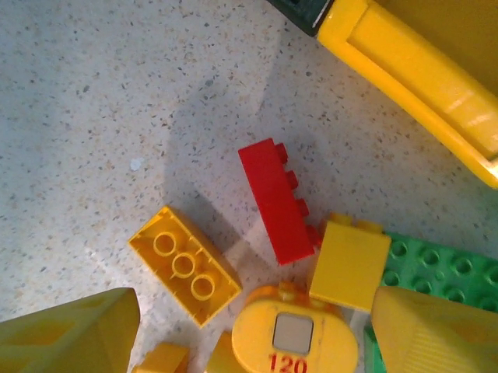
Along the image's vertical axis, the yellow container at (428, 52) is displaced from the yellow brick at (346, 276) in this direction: up.
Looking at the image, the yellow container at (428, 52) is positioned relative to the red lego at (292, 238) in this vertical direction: up.
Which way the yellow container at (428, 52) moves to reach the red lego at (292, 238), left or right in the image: left.
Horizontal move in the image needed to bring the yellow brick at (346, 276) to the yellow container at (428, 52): right.
